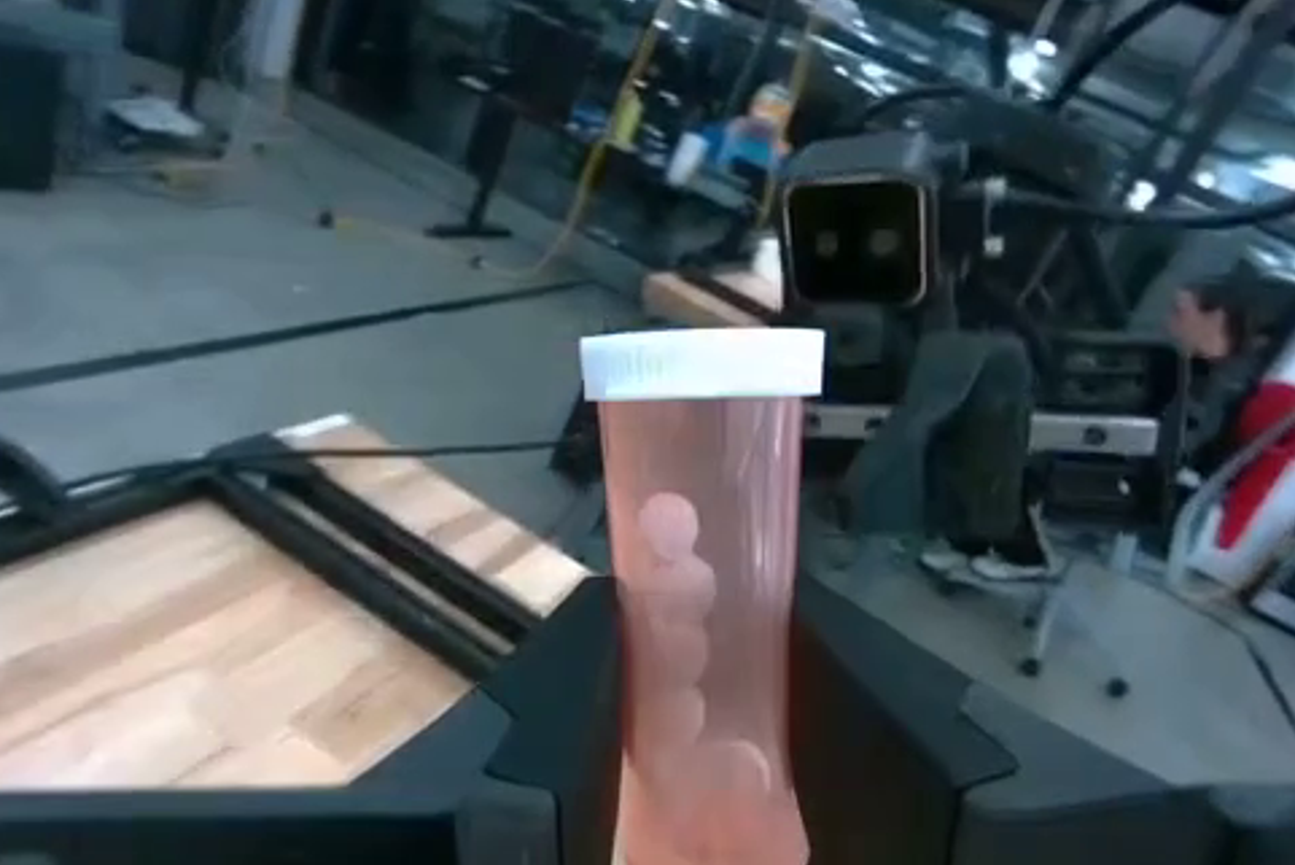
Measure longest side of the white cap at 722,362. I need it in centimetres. 2.6 cm
